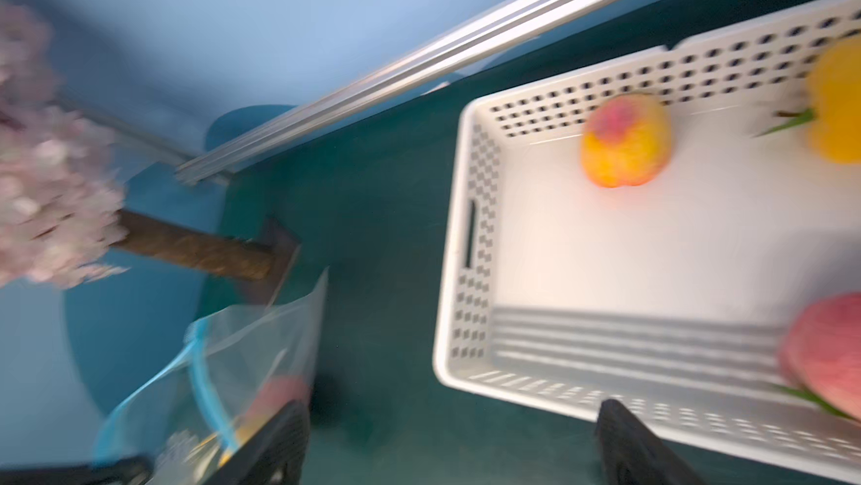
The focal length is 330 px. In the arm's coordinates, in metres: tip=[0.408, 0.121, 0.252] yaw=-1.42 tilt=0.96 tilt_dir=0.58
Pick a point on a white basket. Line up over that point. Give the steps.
White basket: at (634, 295)
Spot straight below the gripper: (570, 398)
Error right in the picture ≈ 0.050 m
Error up in the picture ≈ 0.075 m
Picture right, in the arm's axes = (cos(yaw), sin(yaw)) = (cos(-1.42), sin(-1.42)) = (0.150, -0.989)
Picture up, in the arm's axes = (-sin(yaw), cos(yaw)) = (0.989, 0.150)
Move = error right · picture right + error up · picture up = 0.050 · (0.150, -0.989) + 0.075 · (0.989, 0.150) = (0.082, -0.038) m
Target = tip + move = (0.408, 0.121) + (0.082, -0.038) = (0.490, 0.083) m
Length of the move = √(0.082² + (-0.038)²) = 0.090 m
Lined up to begin with (within 0.02 m)? 0.090 ≥ 0.02, so no
